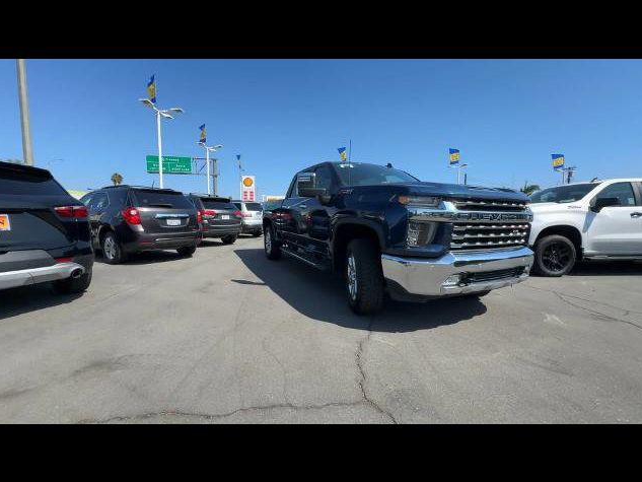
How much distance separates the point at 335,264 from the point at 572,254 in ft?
15.5

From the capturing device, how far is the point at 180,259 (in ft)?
23.9

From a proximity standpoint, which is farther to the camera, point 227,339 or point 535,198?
point 535,198

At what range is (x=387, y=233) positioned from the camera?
2915 millimetres

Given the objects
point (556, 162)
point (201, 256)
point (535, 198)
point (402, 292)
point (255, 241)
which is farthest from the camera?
point (556, 162)

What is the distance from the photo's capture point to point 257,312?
12.0 feet

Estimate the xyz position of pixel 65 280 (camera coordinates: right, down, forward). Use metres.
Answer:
(-3.56, 0.55, 4.10)

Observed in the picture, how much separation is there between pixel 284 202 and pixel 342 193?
8.93ft

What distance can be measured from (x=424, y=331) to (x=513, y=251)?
1309 millimetres

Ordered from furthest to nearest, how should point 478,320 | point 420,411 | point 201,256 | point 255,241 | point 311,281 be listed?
point 255,241, point 201,256, point 311,281, point 478,320, point 420,411

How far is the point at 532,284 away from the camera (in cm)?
499

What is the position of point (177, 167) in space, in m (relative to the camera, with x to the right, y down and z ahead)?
(-17.35, -8.85, 35.73)

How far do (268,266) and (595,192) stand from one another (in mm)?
6537

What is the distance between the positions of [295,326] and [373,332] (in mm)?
836

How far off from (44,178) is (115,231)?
2.82 m

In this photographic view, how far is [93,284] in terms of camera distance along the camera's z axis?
190 inches

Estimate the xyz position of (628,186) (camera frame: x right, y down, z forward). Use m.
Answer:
(5.76, -1.03, 5.52)

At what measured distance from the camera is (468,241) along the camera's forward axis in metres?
2.91

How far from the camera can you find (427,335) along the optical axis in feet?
9.77

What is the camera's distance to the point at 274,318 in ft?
11.3

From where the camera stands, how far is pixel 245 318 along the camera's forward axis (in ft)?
11.3

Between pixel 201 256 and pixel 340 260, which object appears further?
pixel 201 256
